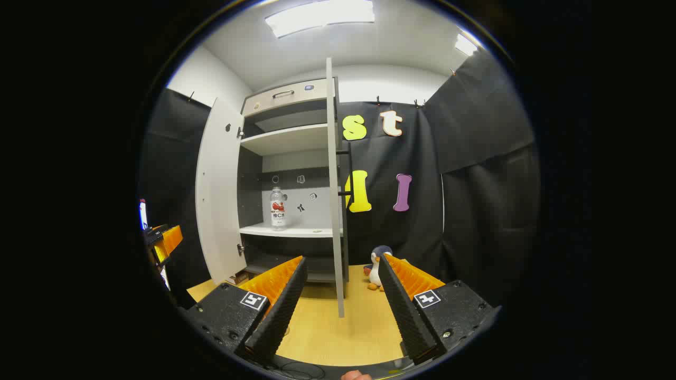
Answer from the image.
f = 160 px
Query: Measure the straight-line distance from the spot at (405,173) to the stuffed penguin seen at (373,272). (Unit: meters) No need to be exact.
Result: 0.81 m
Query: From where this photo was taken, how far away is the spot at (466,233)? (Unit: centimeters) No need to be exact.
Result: 79 cm
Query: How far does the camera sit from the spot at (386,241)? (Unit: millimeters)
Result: 1096 mm
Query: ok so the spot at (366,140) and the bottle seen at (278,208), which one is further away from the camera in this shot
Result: the spot at (366,140)
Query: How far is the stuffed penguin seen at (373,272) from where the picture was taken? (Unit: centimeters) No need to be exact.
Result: 62 cm
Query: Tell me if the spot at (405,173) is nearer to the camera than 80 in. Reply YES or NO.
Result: YES
